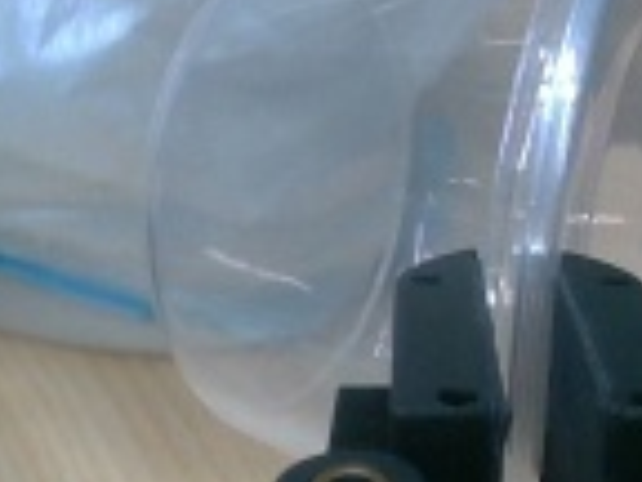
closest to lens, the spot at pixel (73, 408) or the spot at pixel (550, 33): The spot at pixel (550, 33)
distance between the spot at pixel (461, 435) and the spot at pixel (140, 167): 153 millimeters
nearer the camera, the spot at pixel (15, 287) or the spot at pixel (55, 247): The spot at pixel (55, 247)
